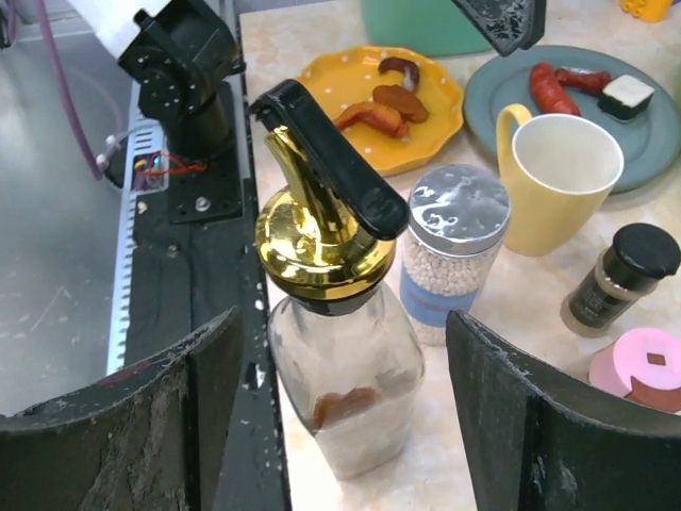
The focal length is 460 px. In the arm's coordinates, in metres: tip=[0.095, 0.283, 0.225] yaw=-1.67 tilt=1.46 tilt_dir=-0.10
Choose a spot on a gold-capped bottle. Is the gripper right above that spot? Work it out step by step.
Gold-capped bottle: pixel (332, 220)
Going straight down, the gripper lands at: (344, 322)
Error right in the picture ≈ -0.001 m
Error up in the picture ≈ -0.001 m
Picture right, in the arm's axes = (cos(yaw), sin(yaw)) = (cos(-1.67), sin(-1.67)) = (-0.099, -0.995)
Picture up, in the arm's axes = (-sin(yaw), cos(yaw)) = (0.995, -0.099)
Move = error right · picture right + error up · picture up = -0.001 · (-0.099, -0.995) + (-0.001) · (0.995, -0.099) = (-0.001, 0.001) m
Goal = tip + move = (0.095, 0.283) + (-0.001, 0.001) = (0.094, 0.284) m
Distance to move = √((-0.001)² + 0.001²) = 0.001 m
Lined up (within 0.02 m)? 0.001 < 0.02, so yes
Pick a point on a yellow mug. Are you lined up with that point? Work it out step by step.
Yellow mug: pixel (561, 153)
Going straight down, the gripper lands at: (344, 322)
Error right in the picture ≈ 0.171 m
Error up in the picture ≈ 0.216 m
Picture right, in the arm's axes = (cos(yaw), sin(yaw)) = (cos(-1.67), sin(-1.67)) = (-0.099, -0.995)
Picture up, in the arm's axes = (-sin(yaw), cos(yaw)) = (0.995, -0.099)
Move = error right · picture right + error up · picture up = 0.171 · (-0.099, -0.995) + 0.216 · (0.995, -0.099) = (0.198, -0.192) m
Goal = tip + move = (0.095, 0.283) + (0.198, -0.192) = (0.293, 0.091) m
Distance to move = √(0.198² + (-0.192)²) = 0.276 m
Lined up (within 0.02 m)? 0.276 ≥ 0.02, so no
